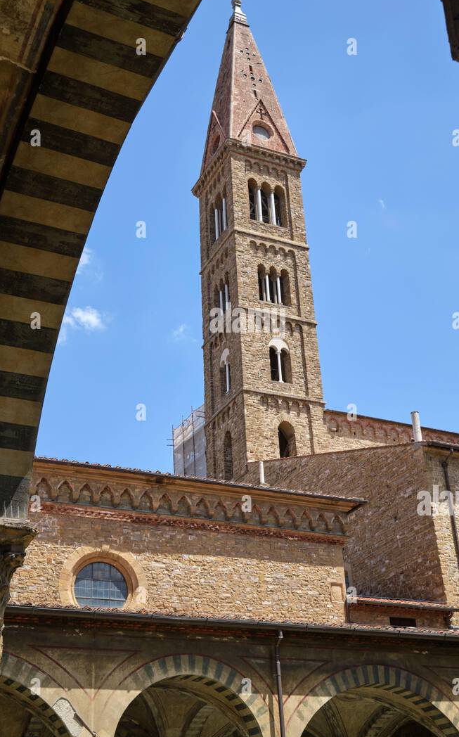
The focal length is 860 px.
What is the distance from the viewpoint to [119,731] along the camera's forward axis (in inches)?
581

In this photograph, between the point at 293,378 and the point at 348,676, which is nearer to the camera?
the point at 348,676

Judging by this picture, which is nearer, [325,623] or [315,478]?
[325,623]

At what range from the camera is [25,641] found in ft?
38.6

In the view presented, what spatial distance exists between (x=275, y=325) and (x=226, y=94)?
12615 millimetres

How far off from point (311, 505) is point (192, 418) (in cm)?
2342

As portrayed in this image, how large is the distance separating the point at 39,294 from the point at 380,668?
427 inches

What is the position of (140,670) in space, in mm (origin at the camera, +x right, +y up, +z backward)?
(-1263, -4277, -12234)

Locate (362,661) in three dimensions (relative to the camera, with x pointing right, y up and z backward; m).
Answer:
(2.11, -4.64, -13.62)

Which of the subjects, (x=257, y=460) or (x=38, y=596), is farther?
(x=257, y=460)

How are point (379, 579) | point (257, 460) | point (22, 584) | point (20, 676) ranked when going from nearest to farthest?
point (20, 676) < point (22, 584) < point (379, 579) < point (257, 460)

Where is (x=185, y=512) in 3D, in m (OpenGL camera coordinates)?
(-0.80, -2.63, -15.75)

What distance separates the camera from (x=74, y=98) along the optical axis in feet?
14.3

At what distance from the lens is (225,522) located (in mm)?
15953

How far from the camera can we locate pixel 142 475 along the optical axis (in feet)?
50.8

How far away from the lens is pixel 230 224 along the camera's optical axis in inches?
1310

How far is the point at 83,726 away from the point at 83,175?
9235 millimetres

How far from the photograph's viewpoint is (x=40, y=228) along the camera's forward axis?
461 cm

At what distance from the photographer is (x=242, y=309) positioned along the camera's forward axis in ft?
103

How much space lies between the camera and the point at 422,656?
14.0 metres

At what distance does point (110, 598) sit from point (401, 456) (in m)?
8.07

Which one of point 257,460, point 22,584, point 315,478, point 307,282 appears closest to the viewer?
point 22,584

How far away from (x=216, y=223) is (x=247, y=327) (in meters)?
6.00
